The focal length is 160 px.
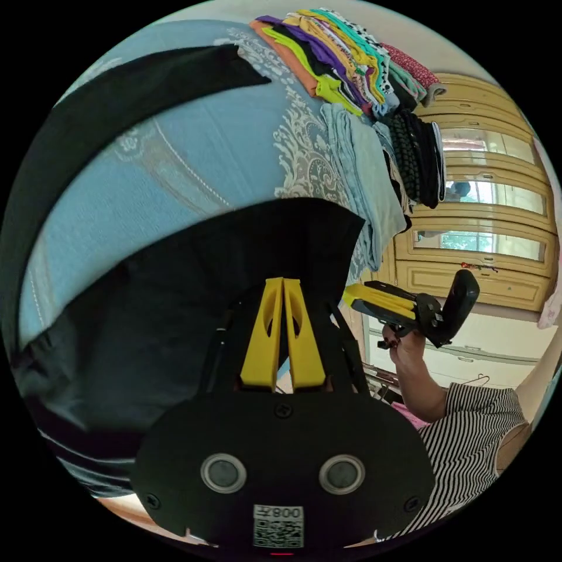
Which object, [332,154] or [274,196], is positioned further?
[332,154]

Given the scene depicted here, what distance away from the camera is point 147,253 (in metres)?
0.147

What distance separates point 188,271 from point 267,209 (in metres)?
0.151

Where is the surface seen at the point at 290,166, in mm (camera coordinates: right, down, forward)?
(15, -227, 267)

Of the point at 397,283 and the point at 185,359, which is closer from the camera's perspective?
the point at 185,359

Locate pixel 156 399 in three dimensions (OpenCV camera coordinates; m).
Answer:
(-0.174, 0.156, 0.152)

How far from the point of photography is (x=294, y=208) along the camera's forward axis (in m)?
0.279

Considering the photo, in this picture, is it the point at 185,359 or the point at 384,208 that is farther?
the point at 384,208

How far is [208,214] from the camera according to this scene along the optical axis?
19.0 cm

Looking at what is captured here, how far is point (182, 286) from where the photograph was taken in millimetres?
180

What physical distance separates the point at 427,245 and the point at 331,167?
1.638 m

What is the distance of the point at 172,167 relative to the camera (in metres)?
0.147

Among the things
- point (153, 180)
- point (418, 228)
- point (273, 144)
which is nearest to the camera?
point (153, 180)

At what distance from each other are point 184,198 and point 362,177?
0.429 meters

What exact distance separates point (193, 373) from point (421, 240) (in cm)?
197.9

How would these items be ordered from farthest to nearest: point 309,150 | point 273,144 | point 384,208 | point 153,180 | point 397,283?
point 397,283
point 384,208
point 309,150
point 273,144
point 153,180

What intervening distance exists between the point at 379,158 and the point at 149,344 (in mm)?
806

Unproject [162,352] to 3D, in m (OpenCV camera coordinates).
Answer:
(-0.153, 0.085, 0.166)

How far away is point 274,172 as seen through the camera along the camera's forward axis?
24.6 centimetres

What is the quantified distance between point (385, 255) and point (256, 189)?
182.0cm

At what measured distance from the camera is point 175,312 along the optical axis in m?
0.176

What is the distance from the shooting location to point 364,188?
367 millimetres

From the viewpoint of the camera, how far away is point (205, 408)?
46 mm
